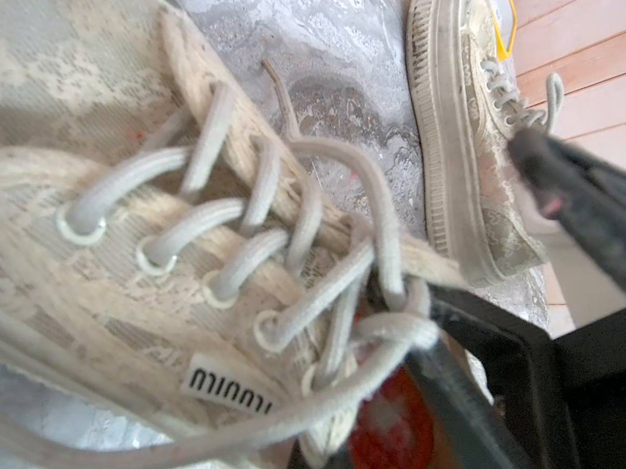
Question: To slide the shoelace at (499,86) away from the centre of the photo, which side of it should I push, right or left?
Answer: left

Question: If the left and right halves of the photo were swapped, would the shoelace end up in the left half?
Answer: yes

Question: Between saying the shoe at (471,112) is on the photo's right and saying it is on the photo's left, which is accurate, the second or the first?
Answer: the first

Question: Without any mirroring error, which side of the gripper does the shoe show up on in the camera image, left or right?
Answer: right

